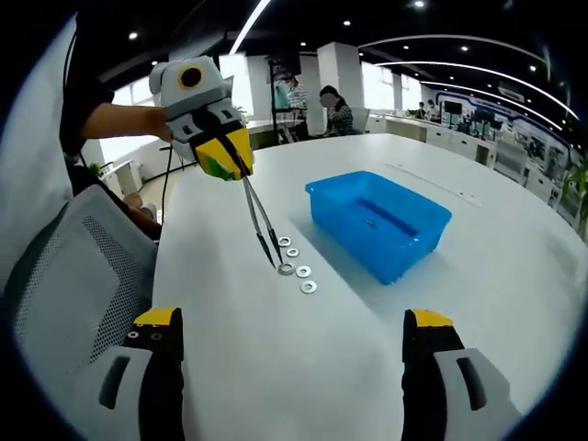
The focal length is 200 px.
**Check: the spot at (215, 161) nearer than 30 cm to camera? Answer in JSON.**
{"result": true}

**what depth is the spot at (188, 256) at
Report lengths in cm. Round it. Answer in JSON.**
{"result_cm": 24}

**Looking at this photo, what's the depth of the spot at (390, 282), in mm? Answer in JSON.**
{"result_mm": 173}

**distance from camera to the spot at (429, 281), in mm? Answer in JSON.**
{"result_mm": 167}

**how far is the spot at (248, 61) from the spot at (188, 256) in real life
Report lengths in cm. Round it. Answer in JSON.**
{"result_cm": 482}

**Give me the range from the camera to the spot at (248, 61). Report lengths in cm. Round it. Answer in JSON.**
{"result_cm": 313}

